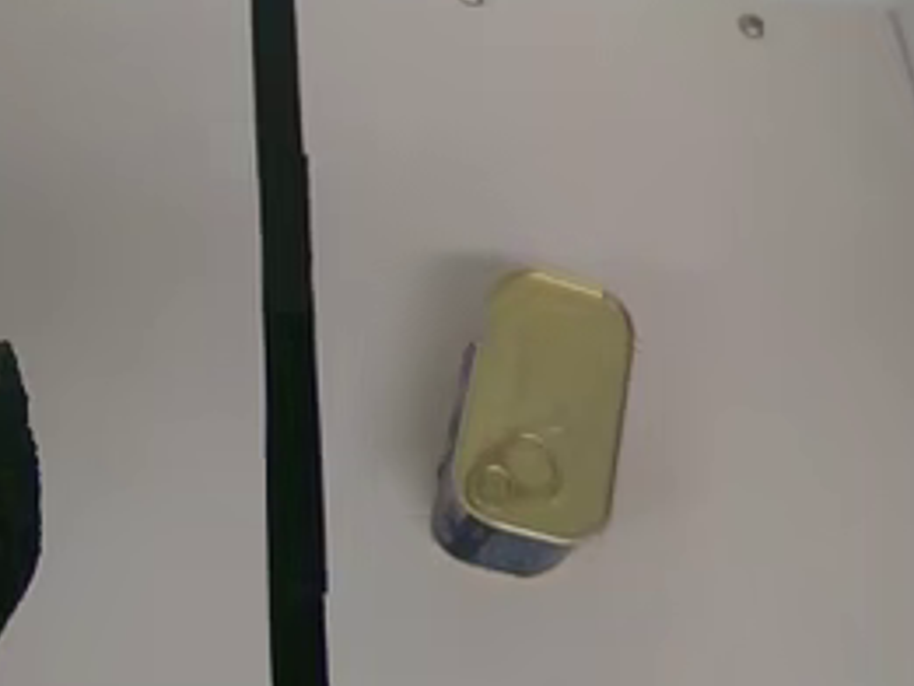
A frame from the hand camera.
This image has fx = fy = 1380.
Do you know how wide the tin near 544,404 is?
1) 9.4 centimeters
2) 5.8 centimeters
2
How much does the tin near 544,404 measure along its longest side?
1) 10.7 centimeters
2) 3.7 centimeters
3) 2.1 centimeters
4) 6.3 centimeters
1
